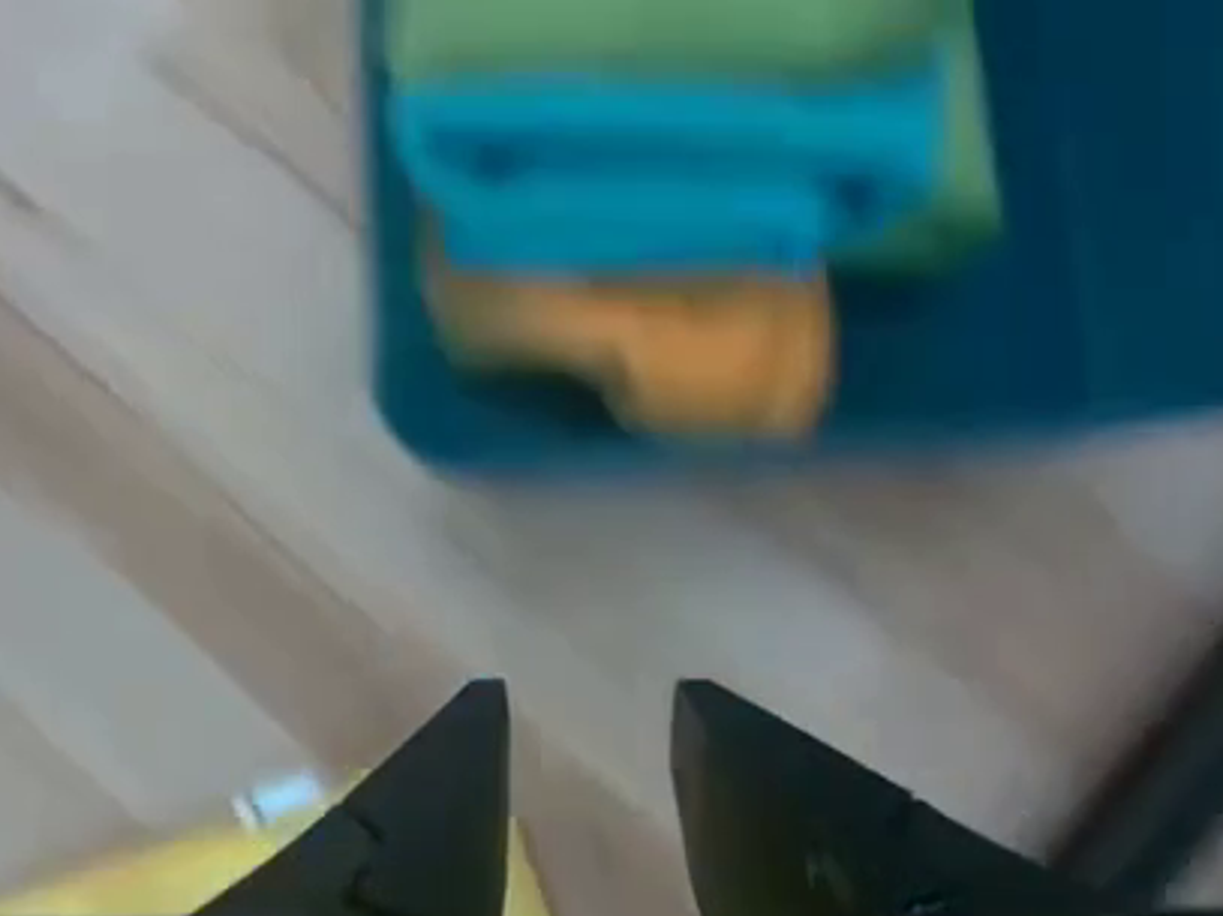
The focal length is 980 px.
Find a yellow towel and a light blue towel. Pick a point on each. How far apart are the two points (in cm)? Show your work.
Yellow towel: at (704, 349), depth ≈ 20.6 cm
Light blue towel: at (584, 175), depth ≈ 19.2 cm
Gap across the image ≈ 4.1 cm
Depth gap = 20.6 - 19.2 = 1.4 cm
Distance = √(gap across the image² + depth gap²) = √(4.1² + 1.4²) = 4.3 cm
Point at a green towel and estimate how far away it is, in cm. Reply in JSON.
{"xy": [770, 46], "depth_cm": 17.7}
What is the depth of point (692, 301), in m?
0.207
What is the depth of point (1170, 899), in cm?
23.0
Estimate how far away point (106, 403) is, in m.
0.266
